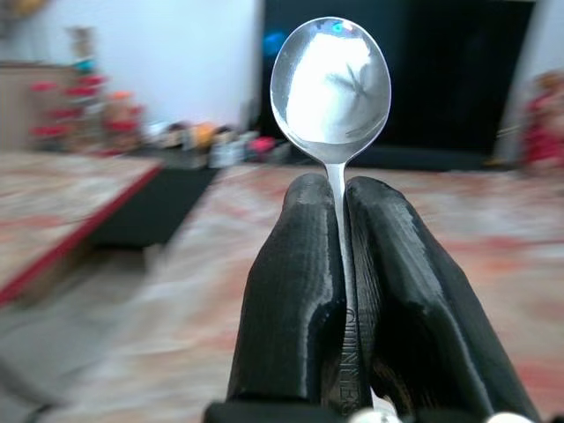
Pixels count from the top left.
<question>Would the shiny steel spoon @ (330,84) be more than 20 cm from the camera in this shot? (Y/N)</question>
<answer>N</answer>
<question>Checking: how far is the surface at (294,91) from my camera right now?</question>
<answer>~11.8 cm</answer>
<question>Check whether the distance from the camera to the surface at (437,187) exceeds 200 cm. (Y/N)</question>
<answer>N</answer>
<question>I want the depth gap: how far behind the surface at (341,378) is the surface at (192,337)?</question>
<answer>~21.8 cm</answer>
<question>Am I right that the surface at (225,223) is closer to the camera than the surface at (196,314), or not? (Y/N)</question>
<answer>N</answer>
